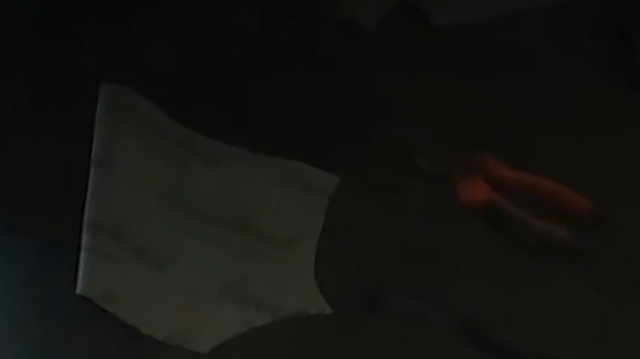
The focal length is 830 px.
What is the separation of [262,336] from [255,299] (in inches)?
1.13

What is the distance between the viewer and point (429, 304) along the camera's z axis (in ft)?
1.885

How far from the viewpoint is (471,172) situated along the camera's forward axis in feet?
2.060

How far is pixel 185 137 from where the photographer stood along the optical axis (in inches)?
27.13

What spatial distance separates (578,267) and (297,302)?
200 millimetres

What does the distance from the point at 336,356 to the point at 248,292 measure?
83 millimetres

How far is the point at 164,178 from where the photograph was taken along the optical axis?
0.661 meters

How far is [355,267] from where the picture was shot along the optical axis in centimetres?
60.0

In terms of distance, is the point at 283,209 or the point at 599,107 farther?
the point at 599,107

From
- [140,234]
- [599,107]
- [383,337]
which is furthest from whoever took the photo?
[599,107]

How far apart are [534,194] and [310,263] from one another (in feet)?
0.569

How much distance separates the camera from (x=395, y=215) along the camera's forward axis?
617 mm

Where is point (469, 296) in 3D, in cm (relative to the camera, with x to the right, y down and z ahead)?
(10.4, 8.1, 57.6)

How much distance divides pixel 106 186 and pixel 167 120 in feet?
0.261

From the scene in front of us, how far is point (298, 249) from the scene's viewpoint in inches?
24.51

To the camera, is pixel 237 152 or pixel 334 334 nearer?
pixel 334 334

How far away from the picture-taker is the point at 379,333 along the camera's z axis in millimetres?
570

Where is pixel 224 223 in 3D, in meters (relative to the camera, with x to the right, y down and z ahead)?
(-0.073, 0.034, 0.639)

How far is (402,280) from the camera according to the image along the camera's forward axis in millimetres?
588

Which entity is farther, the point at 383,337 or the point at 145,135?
the point at 145,135

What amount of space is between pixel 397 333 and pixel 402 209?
97 mm

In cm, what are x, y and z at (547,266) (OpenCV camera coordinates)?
(16.1, 6.2, 58.5)

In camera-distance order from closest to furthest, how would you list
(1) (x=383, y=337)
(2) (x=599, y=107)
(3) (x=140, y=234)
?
1. (1) (x=383, y=337)
2. (3) (x=140, y=234)
3. (2) (x=599, y=107)
